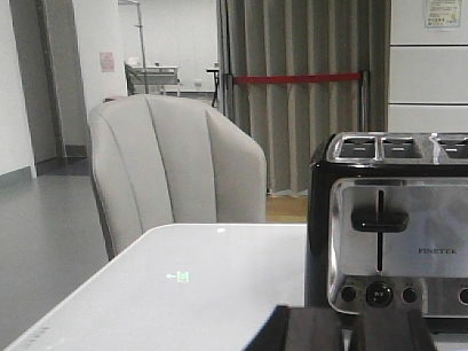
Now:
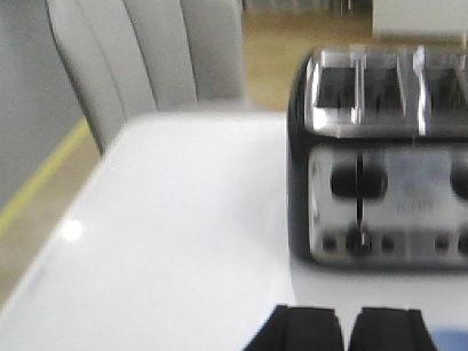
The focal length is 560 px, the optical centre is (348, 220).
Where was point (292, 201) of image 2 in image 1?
[310, 244]
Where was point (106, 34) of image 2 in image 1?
[140, 180]
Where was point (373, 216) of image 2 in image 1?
[394, 264]
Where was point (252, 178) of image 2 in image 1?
[268, 263]
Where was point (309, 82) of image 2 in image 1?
[331, 147]
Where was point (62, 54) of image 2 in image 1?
[96, 192]
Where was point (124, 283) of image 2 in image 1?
[126, 339]
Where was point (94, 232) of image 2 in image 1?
[102, 299]
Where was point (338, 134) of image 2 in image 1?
[358, 165]
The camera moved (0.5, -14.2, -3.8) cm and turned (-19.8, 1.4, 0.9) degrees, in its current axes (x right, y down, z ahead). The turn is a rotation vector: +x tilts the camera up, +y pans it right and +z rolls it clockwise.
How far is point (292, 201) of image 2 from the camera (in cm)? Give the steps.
Same point in image 1: (310, 244)
Lens distortion: small
Without the rotation = (310, 244) rotated by (19.8, -1.4, -0.9) degrees = (293, 46)
Parallax in y = 46 - 201 = -155 px
Pixels from centre = 46 - 220 = -174 px
Depth = (focal length * move down - pixels from centre * move ahead) / parallax = (560 * (-14.2) - (-174) * (-3.8)) / (-155) = (-7952 - 661.2) / (-155) = -8613.2 / (-155) = 55.6 cm
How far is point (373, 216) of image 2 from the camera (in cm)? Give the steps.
Same point in image 1: (394, 264)
Lens distortion: small
Without the rotation = (394, 264) rotated by (19.8, -1.4, -0.9) degrees = (381, 66)
Parallax in y = 66 - 216 = -150 px
Pixels from centre = 66 - 220 = -154 px
Depth = (focal length * move down - pixels from centre * move ahead) / parallax = (560 * (-14.2) - (-154) * (-3.8)) / (-150) = (-7952 - 585.2) / (-150) = -8537.2 / (-150) = 56.9 cm
